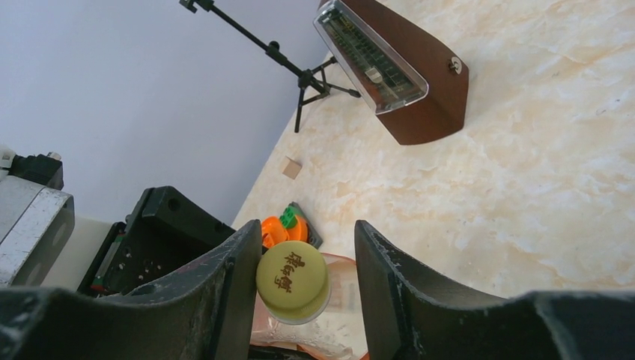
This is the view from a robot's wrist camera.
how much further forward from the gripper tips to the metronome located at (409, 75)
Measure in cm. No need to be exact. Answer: Approx. 23 cm
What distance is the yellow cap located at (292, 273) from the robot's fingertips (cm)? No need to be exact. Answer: Approx. 3 cm
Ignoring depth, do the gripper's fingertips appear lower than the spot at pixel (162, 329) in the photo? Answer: No
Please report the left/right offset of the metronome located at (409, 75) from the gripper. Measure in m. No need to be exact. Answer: 0.10 m to the right
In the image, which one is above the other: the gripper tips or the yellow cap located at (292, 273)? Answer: The gripper tips
